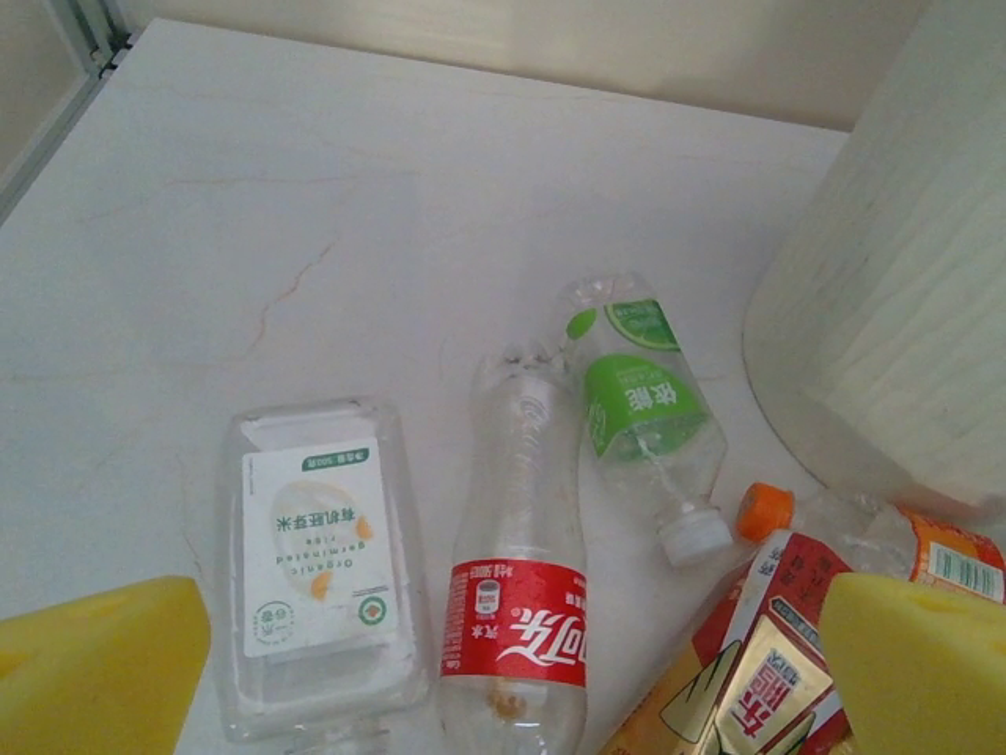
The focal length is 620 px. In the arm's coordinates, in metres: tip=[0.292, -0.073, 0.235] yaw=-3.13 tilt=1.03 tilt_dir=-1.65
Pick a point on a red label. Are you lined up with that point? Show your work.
Red label: pixel (519, 622)
Where the gripper would land if lowered straight down: (450, 710)
Error right in the picture ≈ 0.024 m
Error up in the picture ≈ 0.030 m
Picture right, in the arm's axes = (cos(yaw), sin(yaw)) = (cos(-3.13), sin(-3.13)) = (-1.000, -0.012)
Picture up, in the arm's axes = (-sin(yaw), cos(yaw)) = (0.012, -1.000)
Move = error right · picture right + error up · picture up = 0.024 · (-1.000, -0.012) + 0.030 · (0.012, -1.000) = (-0.024, -0.030) m
Target = tip + move = (0.292, -0.073) + (-0.024, -0.030) = (0.268, -0.103) m
Length of the move = √((-0.024)² + (-0.030)²) = 0.038 m
Lined up (within 0.02 m)? 0.038 ≥ 0.02, so no
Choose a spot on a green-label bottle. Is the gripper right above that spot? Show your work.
Green-label bottle: pixel (645, 409)
Where the gripper would land if lowered straight down: (450, 710)
Error right in the picture ≈ 0.091 m
Error up in the picture ≈ 0.132 m
Picture right, in the arm's axes = (cos(yaw), sin(yaw)) = (cos(-3.13), sin(-3.13)) = (-1.000, -0.012)
Picture up, in the arm's axes = (-sin(yaw), cos(yaw)) = (0.012, -1.000)
Move = error right · picture right + error up · picture up = 0.091 · (-1.000, -0.012) + 0.132 · (0.012, -1.000) = (-0.089, -0.133) m
Target = tip + move = (0.292, -0.073) + (-0.089, -0.133) = (0.203, -0.206) m
Length of the move = √((-0.089)² + (-0.133)²) = 0.160 m
Lined up (within 0.02 m)? 0.160 ≥ 0.02, so no
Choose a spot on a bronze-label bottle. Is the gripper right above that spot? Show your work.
Bronze-label bottle: pixel (755, 661)
Where the gripper would land if lowered straight down: (450, 710)
Error right in the picture ≈ 0.118 m
Error up in the picture ≈ 0.016 m
Picture right, in the arm's axes = (cos(yaw), sin(yaw)) = (cos(-3.13), sin(-3.13)) = (-1.000, -0.012)
Picture up, in the arm's axes = (-sin(yaw), cos(yaw)) = (0.012, -1.000)
Move = error right · picture right + error up · picture up = 0.118 · (-1.000, -0.012) + 0.016 · (0.012, -1.000) = (-0.118, -0.017) m
Target = tip + move = (0.292, -0.073) + (-0.118, -0.017) = (0.174, -0.090) m
Length of the move = √((-0.118)² + (-0.017)²) = 0.119 m
Lined up (within 0.02 m)? 0.119 ≥ 0.02, so no
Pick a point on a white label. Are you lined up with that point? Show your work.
White label: pixel (315, 551)
Where the gripper would land if lowered straight down: (450, 710)
Error right in the picture ≈ -0.060 m
Error up in the picture ≈ 0.059 m
Picture right, in the arm's axes = (cos(yaw), sin(yaw)) = (cos(-3.13), sin(-3.13)) = (-1.000, -0.012)
Picture up, in the arm's axes = (-sin(yaw), cos(yaw)) = (0.012, -1.000)
Move = error right · picture right + error up · picture up = -0.060 · (-1.000, -0.012) + 0.059 · (0.012, -1.000) = (0.061, -0.058) m
Target = tip + move = (0.292, -0.073) + (0.061, -0.058) = (0.353, -0.131) m
Length of the move = √(0.061² + (-0.058)²) = 0.084 m
Lined up (within 0.02 m)? 0.084 ≥ 0.02, so no
